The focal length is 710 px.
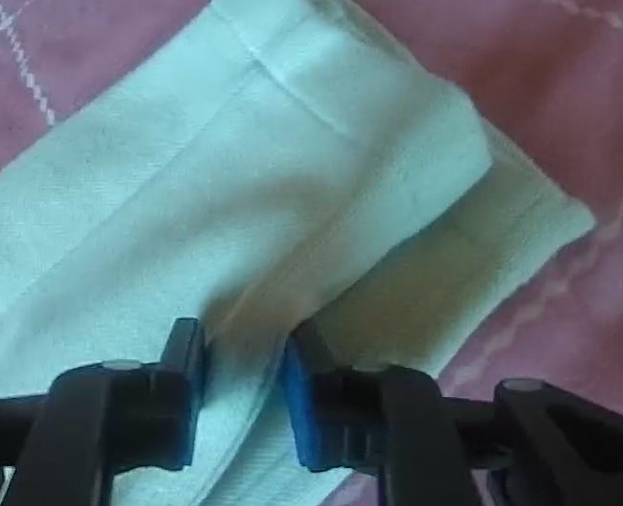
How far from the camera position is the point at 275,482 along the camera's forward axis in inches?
5.99

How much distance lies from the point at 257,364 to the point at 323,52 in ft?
0.273

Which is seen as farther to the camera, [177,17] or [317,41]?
[177,17]

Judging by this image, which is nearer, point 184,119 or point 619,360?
point 619,360

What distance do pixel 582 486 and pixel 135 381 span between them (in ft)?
0.210

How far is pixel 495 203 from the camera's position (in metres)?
0.152

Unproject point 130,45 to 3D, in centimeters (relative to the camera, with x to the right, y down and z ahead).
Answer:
(-7.4, -8.5, 27.6)

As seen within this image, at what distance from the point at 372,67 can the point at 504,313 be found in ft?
0.223

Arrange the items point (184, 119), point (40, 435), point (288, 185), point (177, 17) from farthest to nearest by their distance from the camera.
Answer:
point (177, 17)
point (184, 119)
point (288, 185)
point (40, 435)

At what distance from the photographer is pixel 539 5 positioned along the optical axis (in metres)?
0.198

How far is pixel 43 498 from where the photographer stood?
65 millimetres

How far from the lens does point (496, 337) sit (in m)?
0.151

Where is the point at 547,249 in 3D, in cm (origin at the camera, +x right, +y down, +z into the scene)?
(5.3, 0.0, 15.3)

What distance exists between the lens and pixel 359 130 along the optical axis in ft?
0.542

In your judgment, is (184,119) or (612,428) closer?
(612,428)

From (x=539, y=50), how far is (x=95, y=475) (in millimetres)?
169

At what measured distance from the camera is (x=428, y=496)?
0.069 meters

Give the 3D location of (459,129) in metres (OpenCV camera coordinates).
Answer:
(0.033, -0.027, 0.154)

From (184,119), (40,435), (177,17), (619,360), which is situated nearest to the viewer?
(40,435)

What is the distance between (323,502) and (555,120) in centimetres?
11.1

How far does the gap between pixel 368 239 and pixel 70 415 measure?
0.084 metres

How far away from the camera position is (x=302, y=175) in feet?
0.546

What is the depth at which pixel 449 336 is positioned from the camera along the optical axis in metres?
0.146
